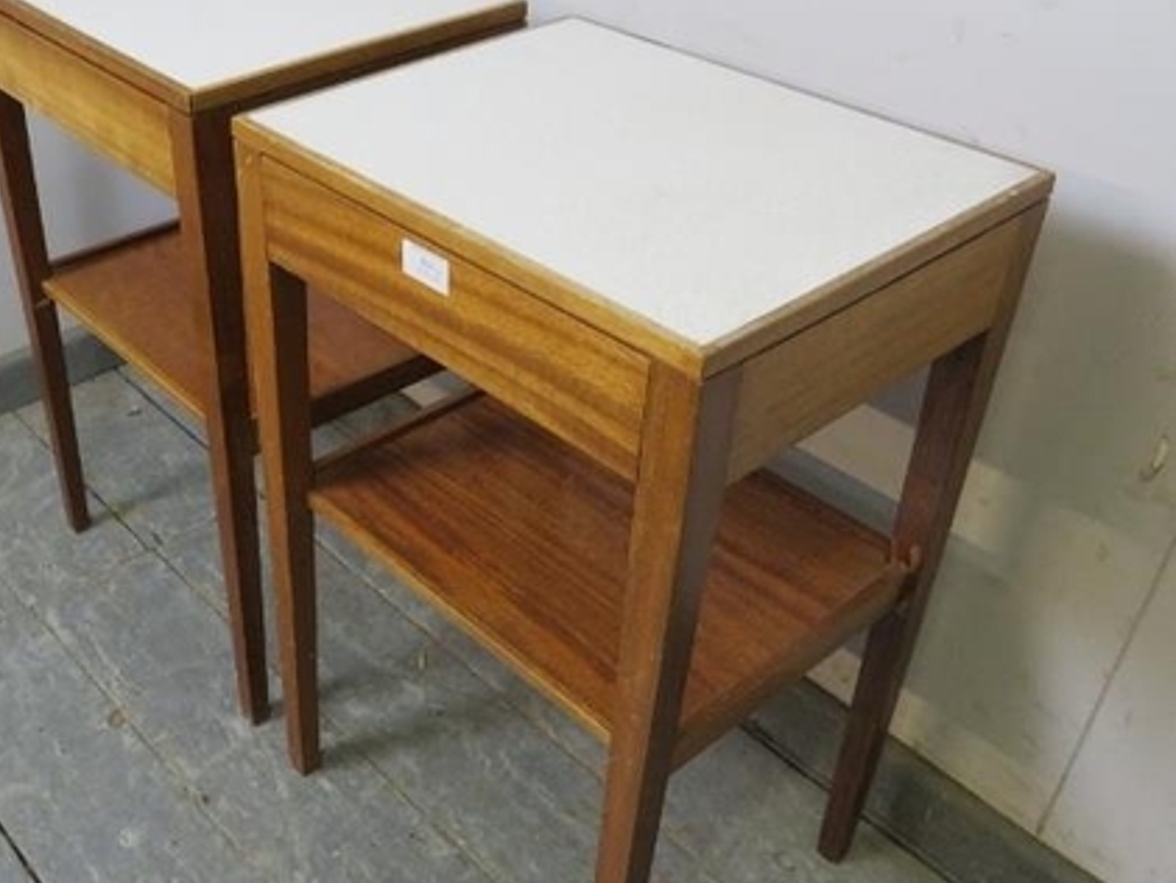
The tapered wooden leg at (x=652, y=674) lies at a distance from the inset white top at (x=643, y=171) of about 0.33 m.
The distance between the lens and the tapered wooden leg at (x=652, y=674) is 1.28 m.
